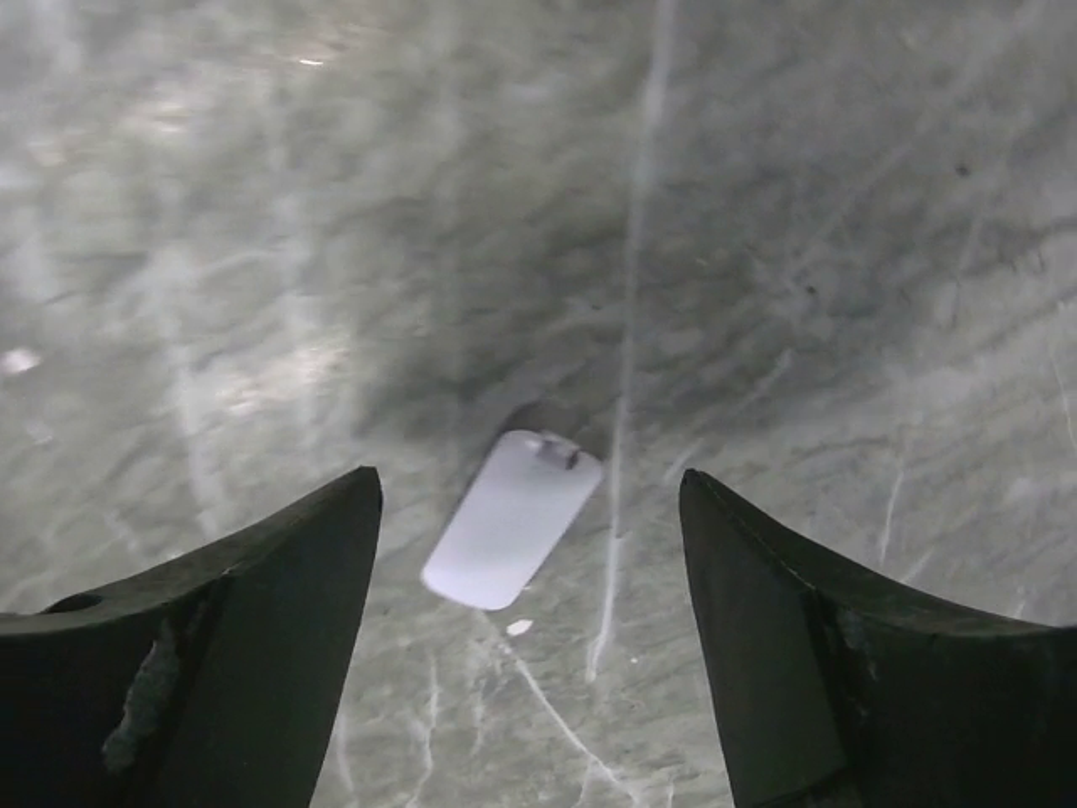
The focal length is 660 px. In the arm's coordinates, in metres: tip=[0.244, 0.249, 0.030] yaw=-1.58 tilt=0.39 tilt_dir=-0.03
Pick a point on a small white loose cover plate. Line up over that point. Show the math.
Small white loose cover plate: at (510, 517)
Going straight down, the gripper lands at: (529, 452)
Gap right in the picture ≈ -0.005 m
Gap up in the picture ≈ -0.019 m
Picture right, in the arm's axes = (cos(yaw), sin(yaw)) = (cos(-1.58), sin(-1.58)) = (-0.009, -1.000)
Picture up, in the arm's axes = (-sin(yaw), cos(yaw)) = (1.000, -0.009)
Move = gap right × picture right + gap up × picture up = -0.005 × (-0.009, -1.000) + (-0.019) × (1.000, -0.009) = (-0.019, 0.005) m
Goal = tip + move = (0.244, 0.249) + (-0.019, 0.005) = (0.225, 0.254) m
Length of the move = √((-0.019)² + 0.005²) = 0.01965 m
Already lined up (within 0.02 m)? 0.01965 < 0.02, so yes
